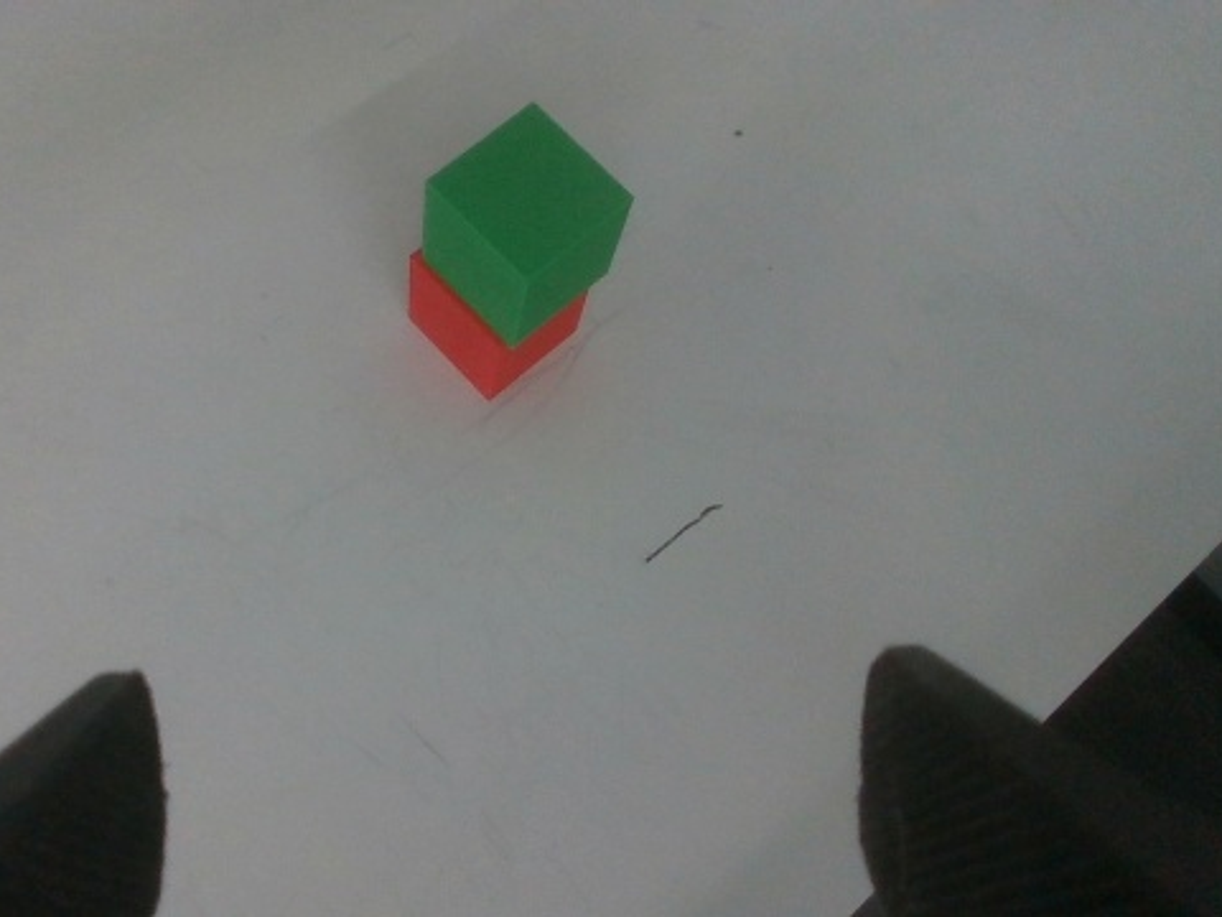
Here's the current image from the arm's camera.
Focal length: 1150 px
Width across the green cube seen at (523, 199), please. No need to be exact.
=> 6 cm
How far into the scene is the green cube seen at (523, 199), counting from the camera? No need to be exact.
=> 36 cm
